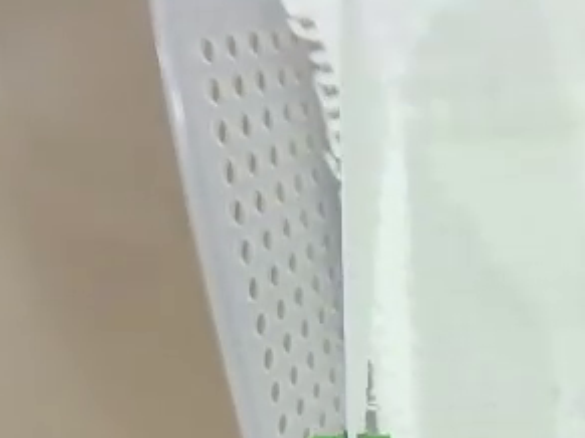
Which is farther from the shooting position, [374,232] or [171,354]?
[171,354]

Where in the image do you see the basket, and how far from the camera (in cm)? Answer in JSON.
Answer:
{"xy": [234, 320], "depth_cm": 21.5}

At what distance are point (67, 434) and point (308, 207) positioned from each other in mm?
226

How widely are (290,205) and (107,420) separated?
192mm

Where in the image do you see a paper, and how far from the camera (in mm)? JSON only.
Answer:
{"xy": [348, 179], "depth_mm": 251}

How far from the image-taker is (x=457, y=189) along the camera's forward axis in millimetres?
239

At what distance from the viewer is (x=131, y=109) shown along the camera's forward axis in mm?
302

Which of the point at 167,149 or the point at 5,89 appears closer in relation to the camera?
the point at 167,149

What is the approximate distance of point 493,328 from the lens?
0.814 ft

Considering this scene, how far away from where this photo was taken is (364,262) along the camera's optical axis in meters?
0.259

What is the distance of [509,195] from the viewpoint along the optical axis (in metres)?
0.233

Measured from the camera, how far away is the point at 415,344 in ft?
0.858

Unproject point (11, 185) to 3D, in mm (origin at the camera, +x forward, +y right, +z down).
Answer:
(348, -140, -19)

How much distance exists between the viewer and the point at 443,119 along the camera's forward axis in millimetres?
233

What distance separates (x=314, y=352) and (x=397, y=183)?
66mm

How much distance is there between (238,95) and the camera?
0.216 meters

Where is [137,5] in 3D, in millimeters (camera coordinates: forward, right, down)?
(286, -64, -87)

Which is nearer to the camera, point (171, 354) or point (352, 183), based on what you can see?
point (352, 183)

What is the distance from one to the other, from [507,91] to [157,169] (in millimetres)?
149
